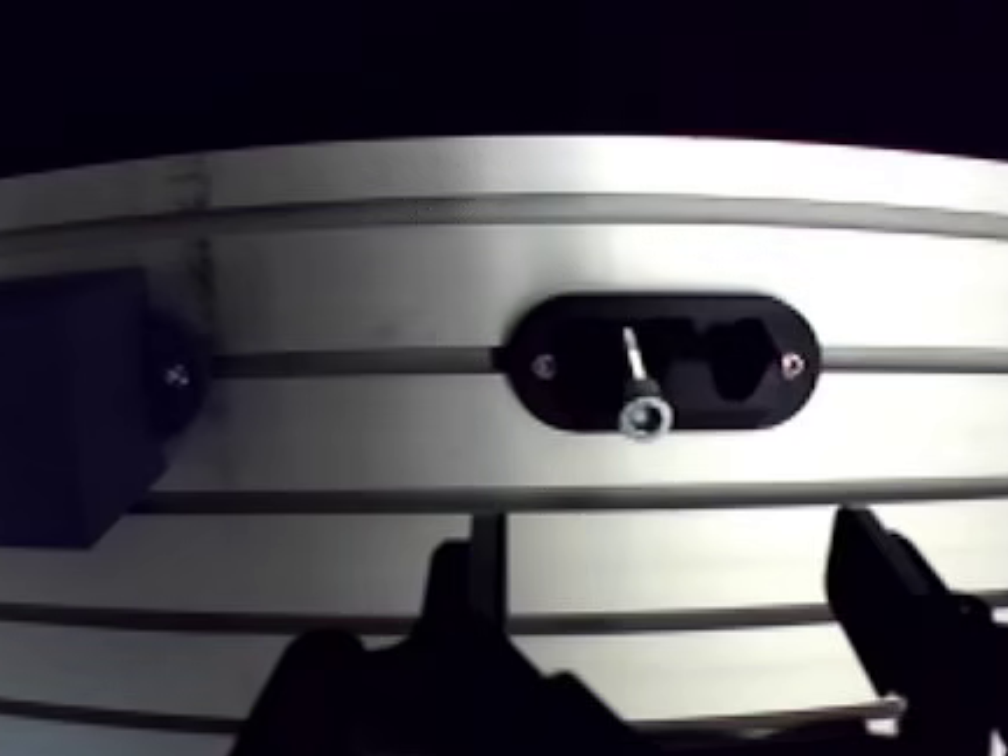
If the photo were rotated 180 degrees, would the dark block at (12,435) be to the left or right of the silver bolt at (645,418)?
Right.
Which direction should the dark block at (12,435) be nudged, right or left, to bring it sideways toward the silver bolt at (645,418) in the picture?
Right.
